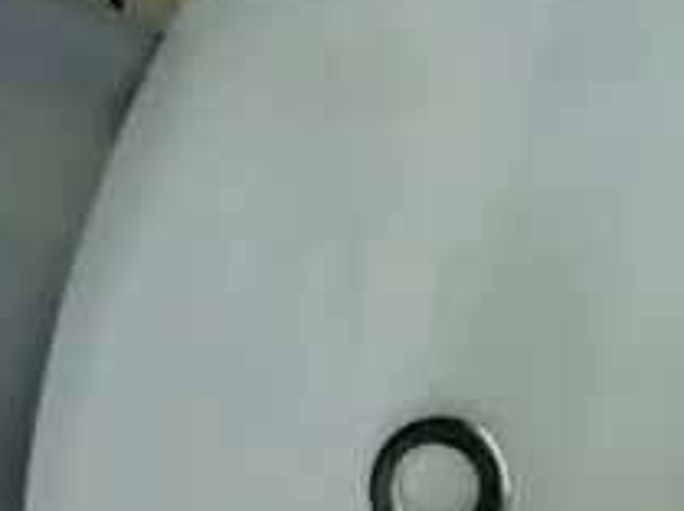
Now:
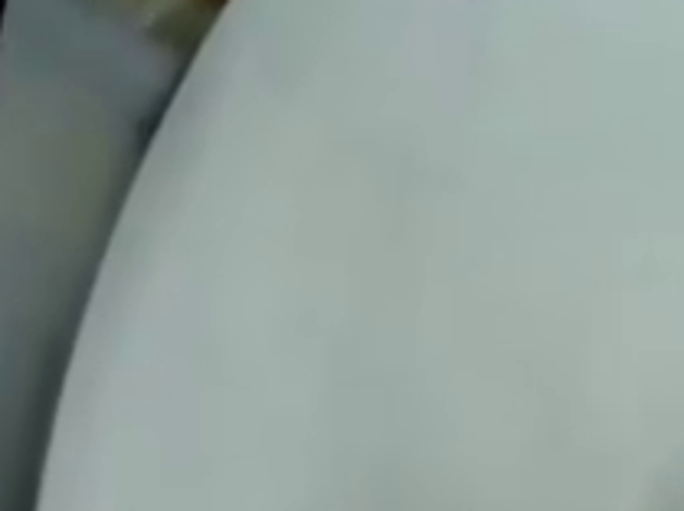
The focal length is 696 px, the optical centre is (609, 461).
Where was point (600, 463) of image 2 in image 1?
[645, 414]
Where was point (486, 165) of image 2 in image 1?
[487, 87]
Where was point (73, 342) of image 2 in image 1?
[58, 336]
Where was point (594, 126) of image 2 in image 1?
[609, 34]
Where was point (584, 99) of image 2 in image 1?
[595, 8]
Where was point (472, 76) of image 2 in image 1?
[467, 0]
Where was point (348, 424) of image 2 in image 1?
[342, 391]
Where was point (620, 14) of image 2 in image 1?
out of view
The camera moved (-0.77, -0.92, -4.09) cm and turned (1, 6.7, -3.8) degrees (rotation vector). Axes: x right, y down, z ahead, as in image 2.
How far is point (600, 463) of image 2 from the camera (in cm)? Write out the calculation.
Match in image 1: (645, 414)
Lens distortion: small
With the camera's turn undone = (645, 414) rotated by (-1, -6.7, 3.8) degrees = (566, 426)
Parallax in y = 426 − 463 = -37 px
Pixels from centre = 426 − 461 = -35 px
Depth = (focal length × move down − pixels from centre × move ahead) / parallax = (696 × (-0.92) − (-35) × (-4.09)) / (-37) = (-640.32 − 143.15) / (-37) = -783.47 / (-37) = 21.2 cm
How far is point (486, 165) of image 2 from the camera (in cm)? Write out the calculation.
Match in image 1: (487, 87)
Lens distortion: too large to triangulate
Estimated depth ≈ 22.2 cm
